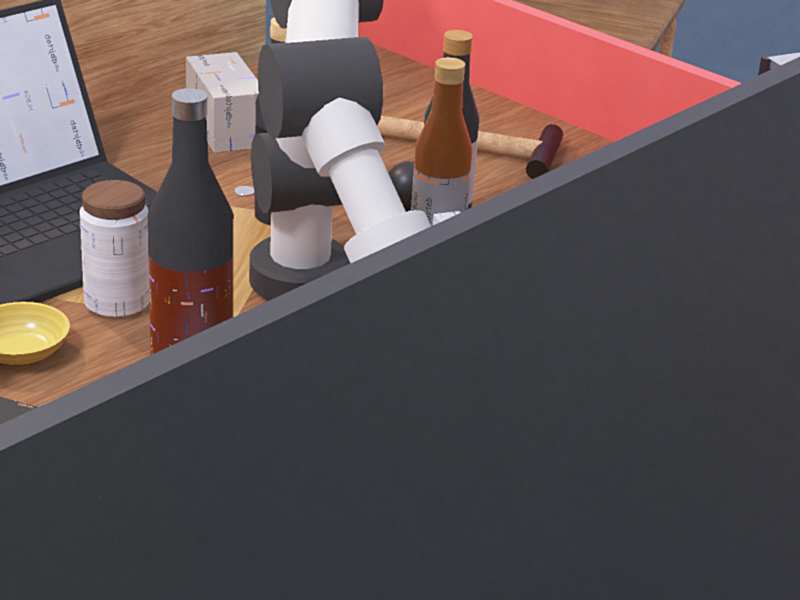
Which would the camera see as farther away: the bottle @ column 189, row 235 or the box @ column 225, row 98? box
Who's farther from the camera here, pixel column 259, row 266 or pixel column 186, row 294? pixel column 259, row 266
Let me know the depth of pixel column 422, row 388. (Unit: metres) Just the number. 1.17
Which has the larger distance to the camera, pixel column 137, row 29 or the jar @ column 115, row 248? pixel column 137, row 29
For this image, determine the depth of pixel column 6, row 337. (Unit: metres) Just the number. 1.63
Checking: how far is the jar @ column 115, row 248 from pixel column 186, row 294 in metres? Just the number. 0.18
